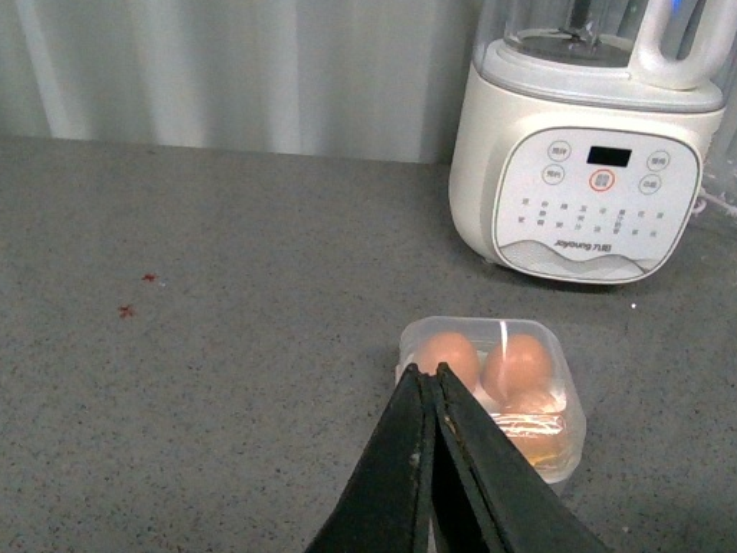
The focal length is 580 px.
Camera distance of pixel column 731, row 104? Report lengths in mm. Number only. 669
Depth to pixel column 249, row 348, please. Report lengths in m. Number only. 0.423
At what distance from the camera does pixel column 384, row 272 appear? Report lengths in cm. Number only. 51.7
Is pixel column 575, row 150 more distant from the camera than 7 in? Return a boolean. True
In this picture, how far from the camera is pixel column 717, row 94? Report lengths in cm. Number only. 43.5
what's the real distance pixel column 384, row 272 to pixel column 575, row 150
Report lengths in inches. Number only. 7.5
